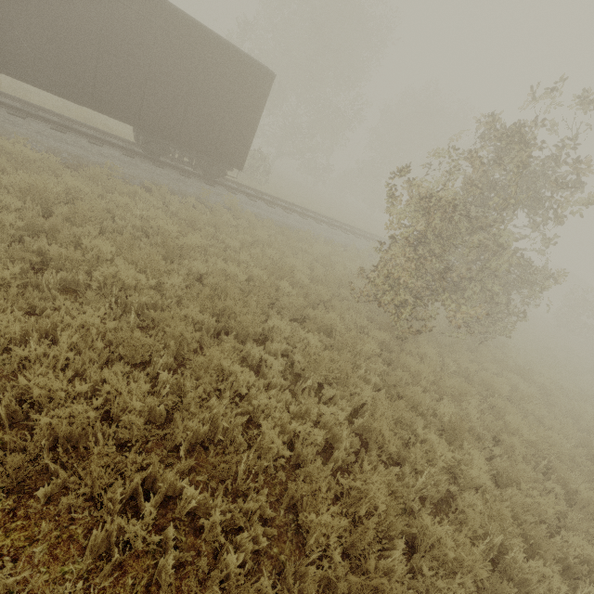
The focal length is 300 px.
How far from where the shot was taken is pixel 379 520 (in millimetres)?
3404

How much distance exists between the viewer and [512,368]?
1088cm

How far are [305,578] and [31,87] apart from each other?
2202 cm

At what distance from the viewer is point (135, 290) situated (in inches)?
214

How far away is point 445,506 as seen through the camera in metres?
4.66

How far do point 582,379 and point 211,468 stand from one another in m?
16.8

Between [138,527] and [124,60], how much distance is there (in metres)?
12.1

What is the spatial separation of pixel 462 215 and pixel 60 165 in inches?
414

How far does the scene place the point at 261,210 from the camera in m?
13.9

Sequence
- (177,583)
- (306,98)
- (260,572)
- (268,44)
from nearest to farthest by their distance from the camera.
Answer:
(177,583) → (260,572) → (268,44) → (306,98)

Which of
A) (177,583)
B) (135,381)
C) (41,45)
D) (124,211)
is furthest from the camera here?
(41,45)

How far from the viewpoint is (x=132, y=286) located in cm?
520

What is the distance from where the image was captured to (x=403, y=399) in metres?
6.08

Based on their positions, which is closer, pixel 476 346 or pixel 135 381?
pixel 135 381

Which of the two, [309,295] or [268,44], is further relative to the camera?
[268,44]

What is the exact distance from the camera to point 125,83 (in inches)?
375

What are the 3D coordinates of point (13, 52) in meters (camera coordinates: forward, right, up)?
(8.21, -7.84, 6.76)

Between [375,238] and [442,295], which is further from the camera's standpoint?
[375,238]

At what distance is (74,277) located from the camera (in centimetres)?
505

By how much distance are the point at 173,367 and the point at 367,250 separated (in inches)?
529

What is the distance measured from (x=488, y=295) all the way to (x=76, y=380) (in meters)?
10.0

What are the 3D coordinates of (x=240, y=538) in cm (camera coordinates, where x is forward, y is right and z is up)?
(296, -56, -241)
